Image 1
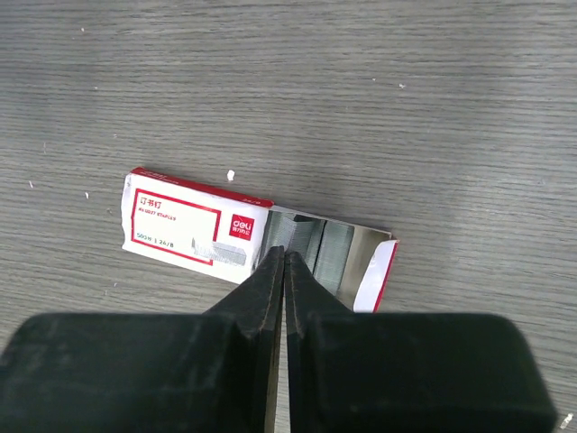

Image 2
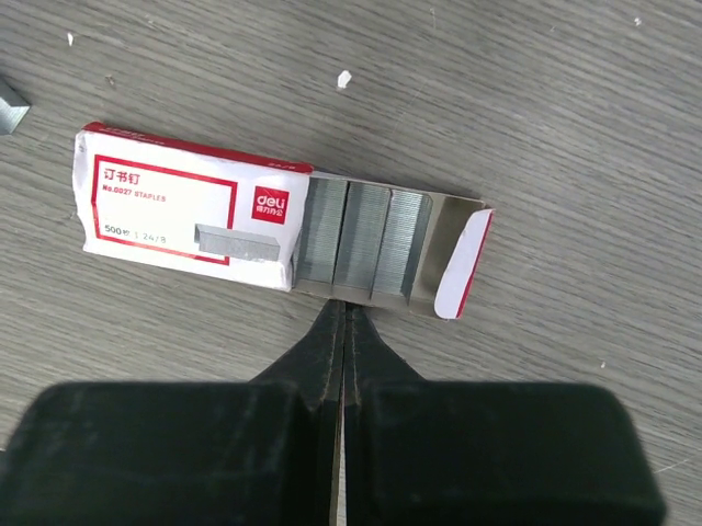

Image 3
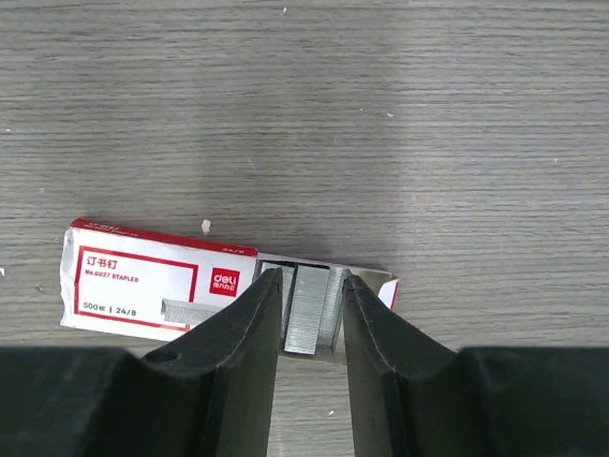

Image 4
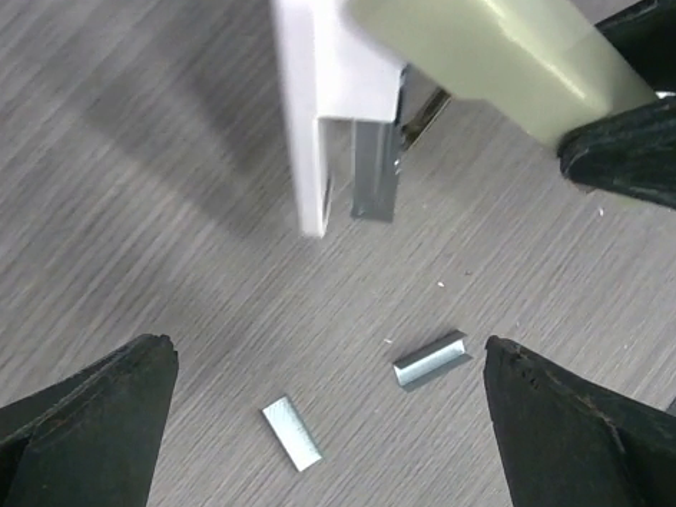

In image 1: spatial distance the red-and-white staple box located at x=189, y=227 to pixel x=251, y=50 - 3 inches
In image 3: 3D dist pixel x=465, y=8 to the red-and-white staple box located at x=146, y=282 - 6 inches
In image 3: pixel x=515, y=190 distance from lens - 7 inches
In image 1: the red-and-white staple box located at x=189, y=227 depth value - 6 inches
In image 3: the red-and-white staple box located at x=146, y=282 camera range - 6 inches
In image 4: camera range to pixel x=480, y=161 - 10 inches
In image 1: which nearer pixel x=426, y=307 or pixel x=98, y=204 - Pixel x=426, y=307
